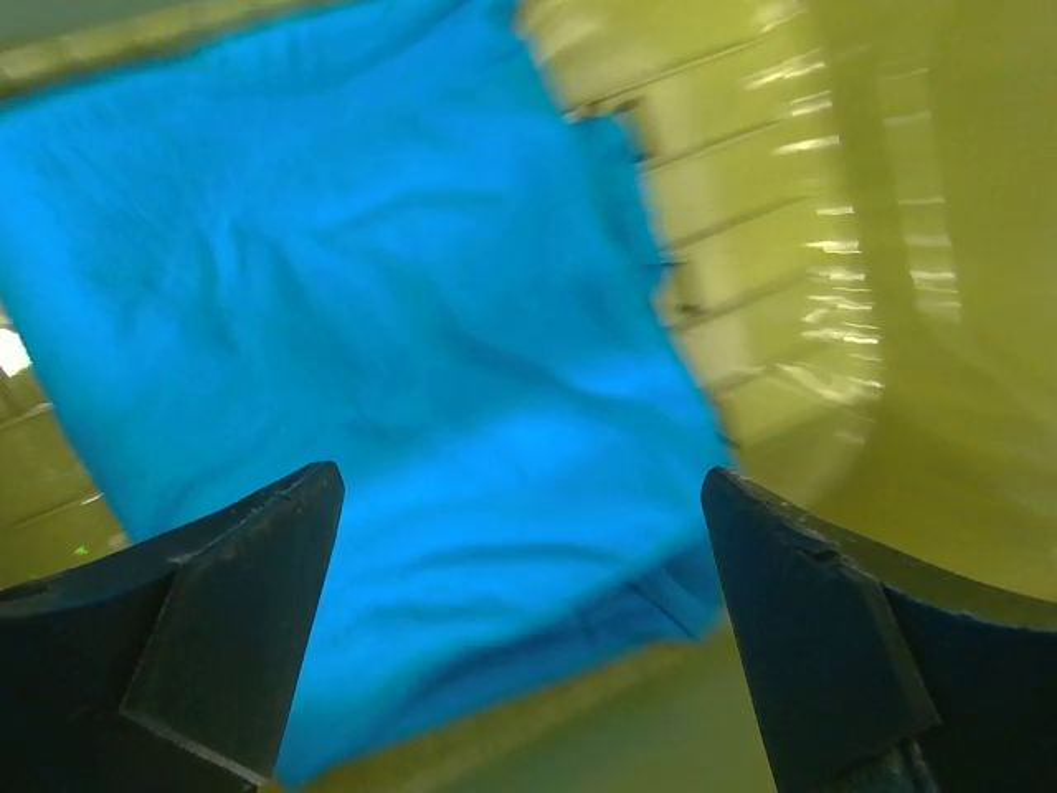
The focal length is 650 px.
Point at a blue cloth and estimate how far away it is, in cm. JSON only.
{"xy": [327, 235], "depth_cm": 21.5}
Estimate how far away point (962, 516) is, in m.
0.241
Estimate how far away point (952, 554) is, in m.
0.234
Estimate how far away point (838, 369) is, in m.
0.289
